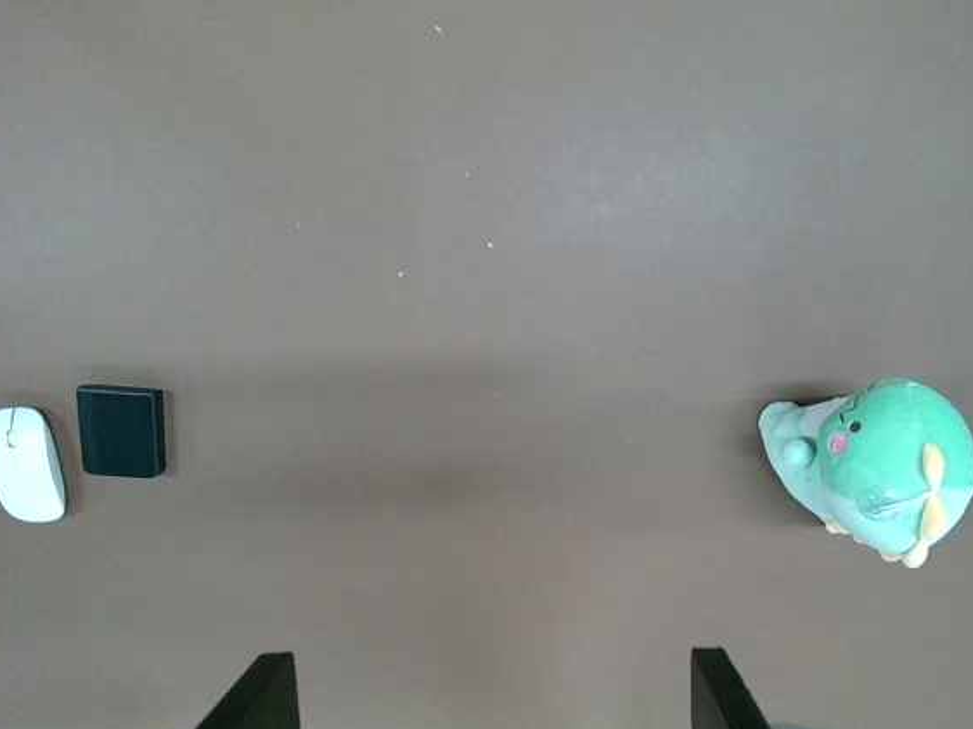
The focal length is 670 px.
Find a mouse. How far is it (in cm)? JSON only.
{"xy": [21, 454], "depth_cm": 61.3}
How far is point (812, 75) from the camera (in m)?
0.552
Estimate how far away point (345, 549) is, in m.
0.652
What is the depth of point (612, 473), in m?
0.631
